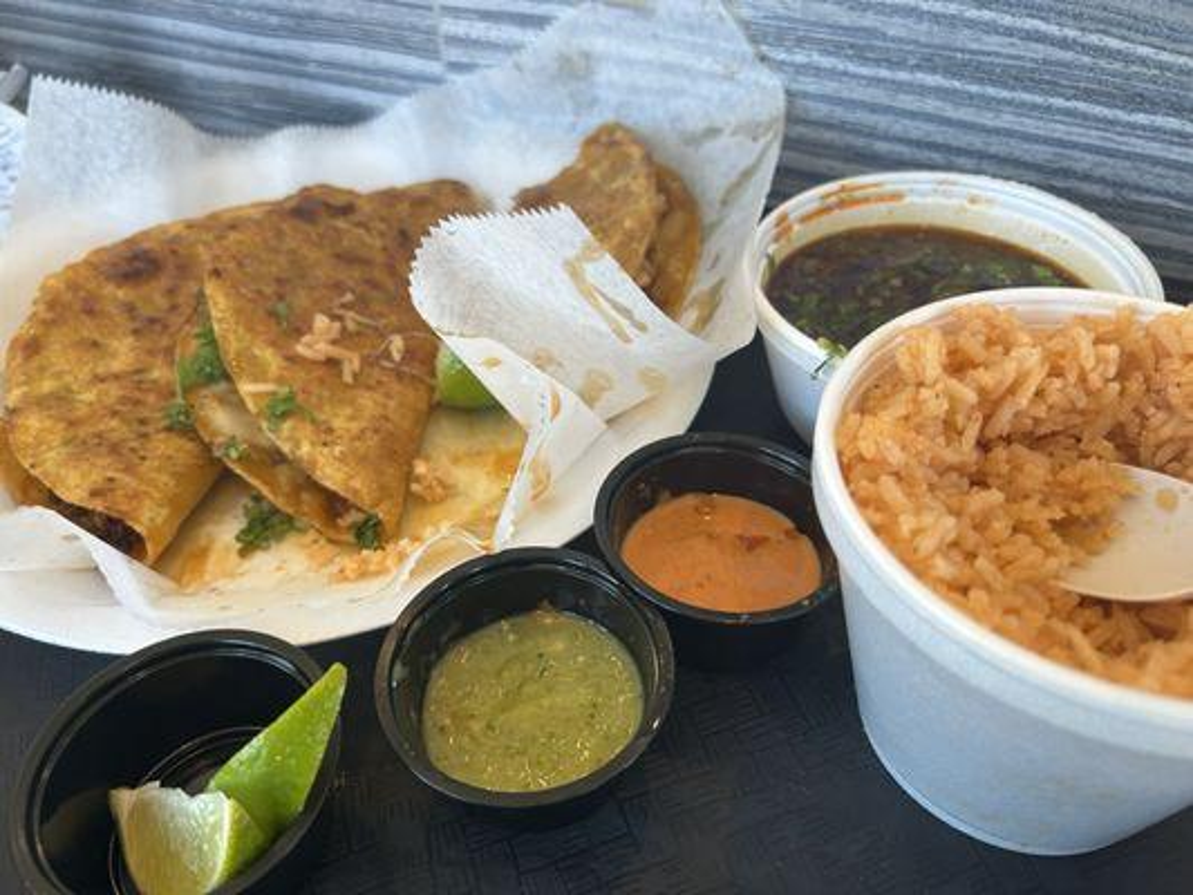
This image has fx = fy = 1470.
In the real world, how wide is the consomme cup seen at [925, 206]? Answer in inches. about 4.2 inches
Give me the direct distance from the consomme cup seen at [925, 206] to the lime slice seen at [285, 757]. Answer in inches. about 10.1 inches
I'd like to know the width of the green salsa cup seen at [504, 600]. Answer in inches. about 2.7 inches
How far off is the lime slice seen at [285, 757] from whoever took this picture? Answer in inches. about 13.2 inches
